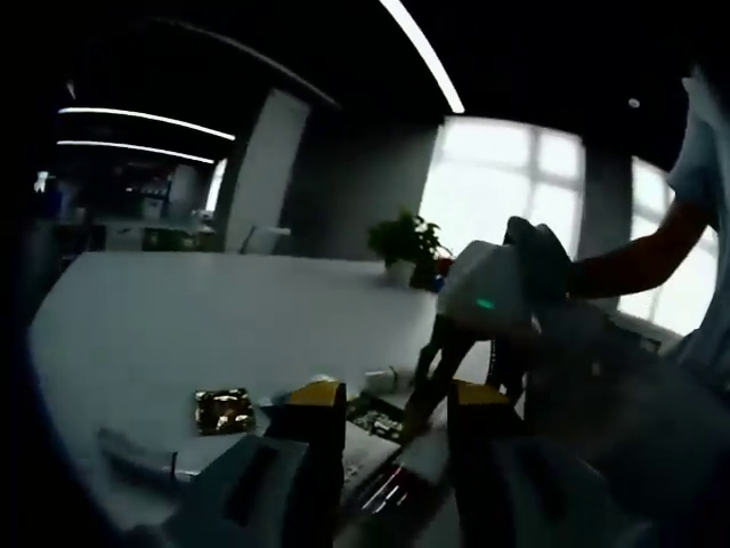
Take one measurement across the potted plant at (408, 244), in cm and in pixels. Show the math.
Actual size ≈ 36.8 cm
Edge pixels: (393, 220), (433, 282)
Size in the image = √((433 − 393)² + (282 − 220)²) = 74 px
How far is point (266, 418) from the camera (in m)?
0.185
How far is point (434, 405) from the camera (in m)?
0.184
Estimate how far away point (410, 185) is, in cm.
248.5
